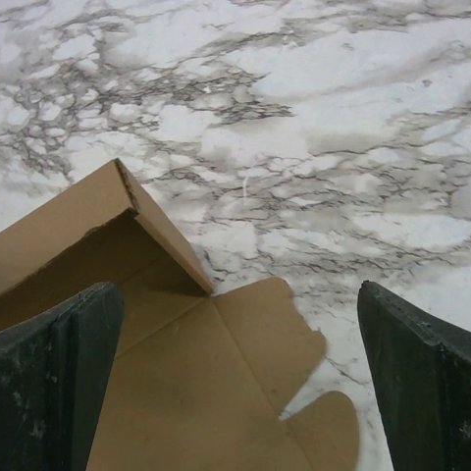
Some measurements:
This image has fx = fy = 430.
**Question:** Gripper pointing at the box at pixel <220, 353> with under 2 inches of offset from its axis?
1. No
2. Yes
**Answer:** 1

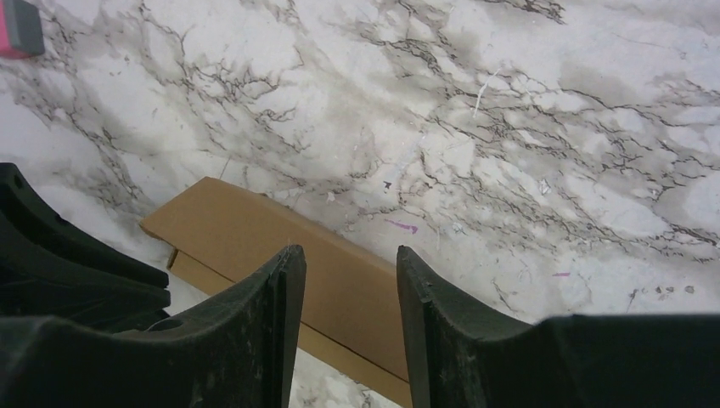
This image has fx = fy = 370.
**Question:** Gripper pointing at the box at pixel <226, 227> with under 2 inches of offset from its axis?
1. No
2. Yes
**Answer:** 1

